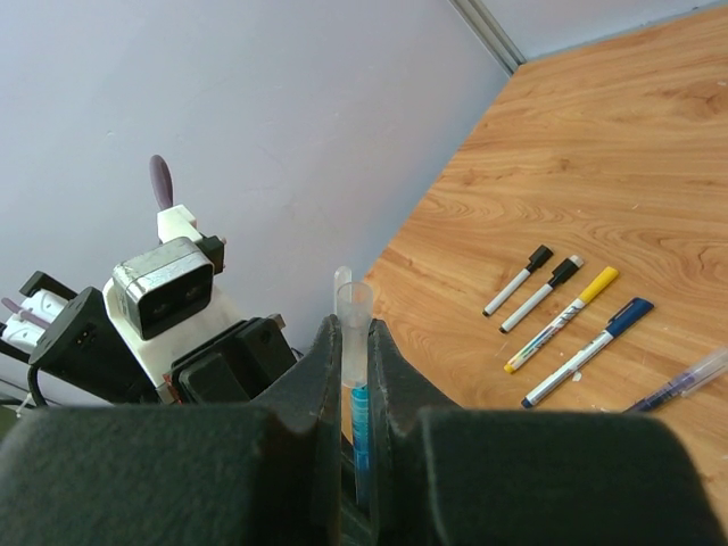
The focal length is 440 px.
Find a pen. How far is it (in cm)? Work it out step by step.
Position in the image: (638, 307)
Endpoints: (522, 403), (646, 300)
Apparent span = sqrt((646 - 522)**2 + (403 - 300)**2) = 161 px
True span ~ 13.9 cm
Depth = focal length * true span / apparent span = 440 * 13.9 / 161 = 38.0 cm
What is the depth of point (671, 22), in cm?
58.2
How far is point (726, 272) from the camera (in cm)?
34.6
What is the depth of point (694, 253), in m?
0.375
